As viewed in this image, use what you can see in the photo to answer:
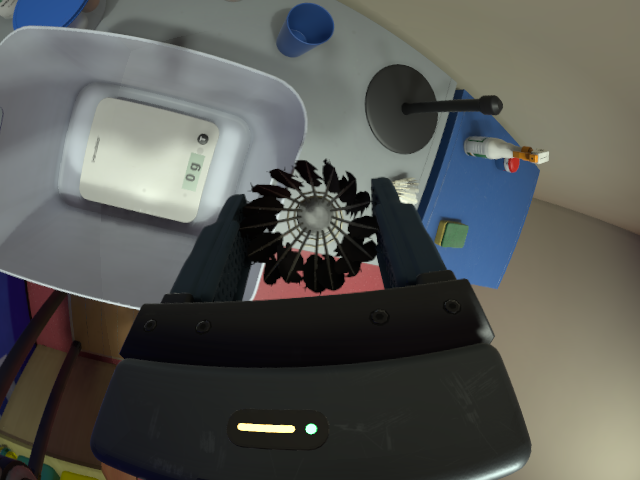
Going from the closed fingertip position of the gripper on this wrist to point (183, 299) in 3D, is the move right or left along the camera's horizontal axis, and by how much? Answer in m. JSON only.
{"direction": "left", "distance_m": 0.040}

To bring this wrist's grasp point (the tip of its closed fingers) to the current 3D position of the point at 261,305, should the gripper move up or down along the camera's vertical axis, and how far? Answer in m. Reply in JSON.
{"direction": "down", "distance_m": 0.034}

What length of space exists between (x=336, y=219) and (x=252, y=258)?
6.9 centimetres

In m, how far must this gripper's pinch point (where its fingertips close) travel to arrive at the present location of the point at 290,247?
0.03

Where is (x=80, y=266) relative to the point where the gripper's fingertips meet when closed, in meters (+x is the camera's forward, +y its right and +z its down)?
(0.090, -0.275, 0.049)

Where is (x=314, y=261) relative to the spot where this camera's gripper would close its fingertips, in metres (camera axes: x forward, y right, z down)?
(0.009, 0.002, 0.030)

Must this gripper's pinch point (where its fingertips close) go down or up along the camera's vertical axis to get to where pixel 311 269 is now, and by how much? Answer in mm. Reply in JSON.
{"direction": "down", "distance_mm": 34}

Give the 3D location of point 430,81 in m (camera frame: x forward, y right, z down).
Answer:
(0.533, 0.252, -0.361)

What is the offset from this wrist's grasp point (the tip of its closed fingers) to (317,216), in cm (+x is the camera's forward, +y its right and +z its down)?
(4.1, 0.4, 0.2)

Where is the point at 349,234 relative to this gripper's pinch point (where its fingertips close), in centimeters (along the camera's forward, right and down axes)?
(0.9, 2.3, 1.5)

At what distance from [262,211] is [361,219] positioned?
53 millimetres

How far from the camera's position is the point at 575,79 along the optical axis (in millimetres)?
308

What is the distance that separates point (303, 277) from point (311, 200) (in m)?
0.07

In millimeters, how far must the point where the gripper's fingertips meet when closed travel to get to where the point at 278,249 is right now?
29

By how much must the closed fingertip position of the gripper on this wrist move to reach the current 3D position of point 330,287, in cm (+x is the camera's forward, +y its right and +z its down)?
(-1.7, 1.1, 4.1)

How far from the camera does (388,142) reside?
21.18 inches

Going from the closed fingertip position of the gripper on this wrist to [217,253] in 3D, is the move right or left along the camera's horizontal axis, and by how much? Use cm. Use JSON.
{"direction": "left", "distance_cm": 3.5}

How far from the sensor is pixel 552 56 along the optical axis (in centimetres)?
29.8

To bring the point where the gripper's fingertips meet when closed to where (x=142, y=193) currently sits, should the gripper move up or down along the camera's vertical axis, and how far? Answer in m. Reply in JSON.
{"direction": "up", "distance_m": 0.057}

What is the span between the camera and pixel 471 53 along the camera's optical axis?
0.44m
